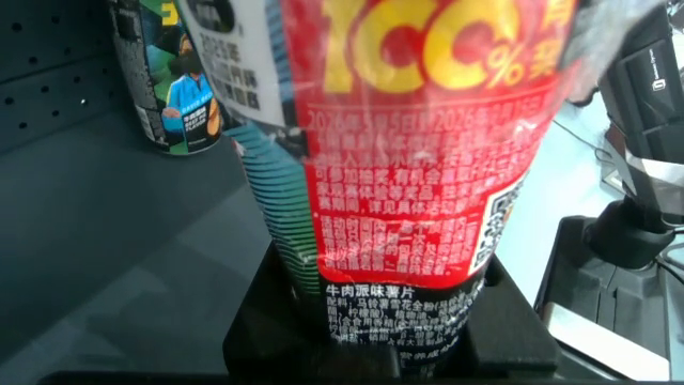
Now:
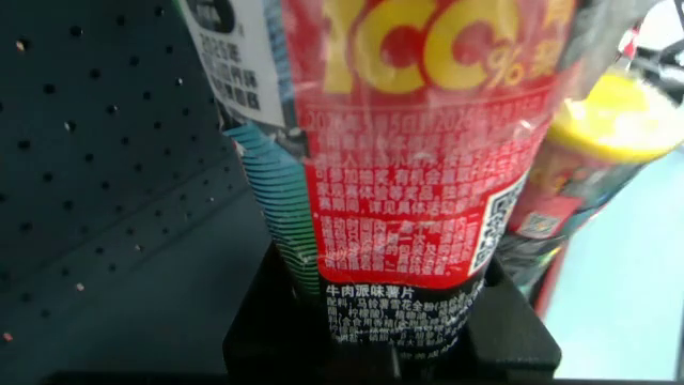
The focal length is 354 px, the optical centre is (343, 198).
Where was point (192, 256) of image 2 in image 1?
[51, 150]
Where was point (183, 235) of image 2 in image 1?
[40, 127]
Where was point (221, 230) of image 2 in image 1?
[91, 130]
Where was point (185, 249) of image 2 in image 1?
[42, 143]
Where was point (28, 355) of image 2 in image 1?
out of view
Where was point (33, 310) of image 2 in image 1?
out of view
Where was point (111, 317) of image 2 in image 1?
out of view
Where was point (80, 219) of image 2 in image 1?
out of view
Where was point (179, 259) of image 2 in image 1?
[33, 151]
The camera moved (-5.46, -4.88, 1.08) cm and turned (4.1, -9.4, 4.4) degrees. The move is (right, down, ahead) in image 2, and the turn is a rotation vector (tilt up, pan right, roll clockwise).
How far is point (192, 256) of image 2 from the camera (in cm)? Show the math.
Same point in image 1: (51, 150)
Lens distortion: small
Corrected for the turn = (51, 150) rotated by (-4.1, 9.4, -4.4) degrees = (137, 197)
Disparity in y = 197 - 256 = -59 px
Pixels from centre = 197 - 198 = -1 px
Depth = (focal length · move down - pixels from centre · move ahead) / disparity = (354 · (-4.88) - (-1) · 1.08) / (-59) = (-1727.52 - (-1.08)) / (-59) = -1726.44 / (-59) = 29.3 cm
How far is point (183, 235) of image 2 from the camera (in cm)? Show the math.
Same point in image 1: (40, 127)
Lens distortion: small
Corrected for the turn = (40, 127) rotated by (-4.1, 9.4, -4.4) degrees = (128, 178)
Disparity in y = 178 - 235 = -57 px
Pixels from centre = 178 - 198 = -20 px
Depth = (focal length · move down - pixels from centre · move ahead) / disparity = (354 · (-4.88) - (-20) · 1.08) / (-57) = (-1727.52 - (-21.6)) / (-57) = -1705.92 / (-57) = 29.9 cm
